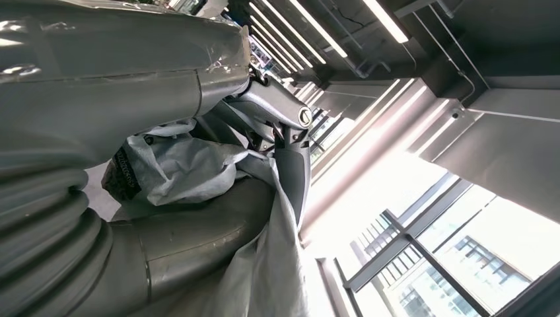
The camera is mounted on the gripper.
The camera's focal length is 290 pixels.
(1) What distance separates pixel <329, 191> from the camera? I need it in centimetres. A rough figure will do. Write numbers in words.
Solution: three hundred ninety-three centimetres
(2) Can you tell how far pixel <312, 208> is from the camera? I need it in centimetres. A rough figure will do. Write numbers in words.
Solution: three hundred ninety-six centimetres
(3) Measure how far pixel <312, 208> and pixel <329, 191> are from each other. I need it in centimetres. A rough figure will do. Write numbers in words.
Solution: thirty-three centimetres
